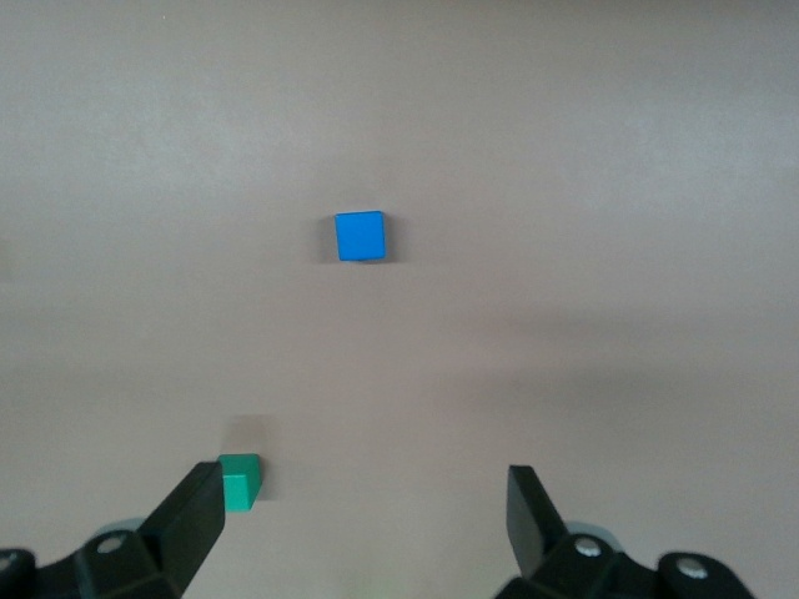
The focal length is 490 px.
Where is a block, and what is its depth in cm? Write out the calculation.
Position in the image: (358, 230)
Opposite edges: (359, 213), (362, 260)
Apparent span = √((362 − 359)² + (260 − 213)²) = 47 px
True span ≈ 5.0 cm
Distance = focal length × true span ÷ apparent span = 490 × 5.0 ÷ 47 = 52.1 cm
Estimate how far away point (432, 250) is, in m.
0.567
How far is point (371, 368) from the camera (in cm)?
59.5
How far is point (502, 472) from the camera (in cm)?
62.8
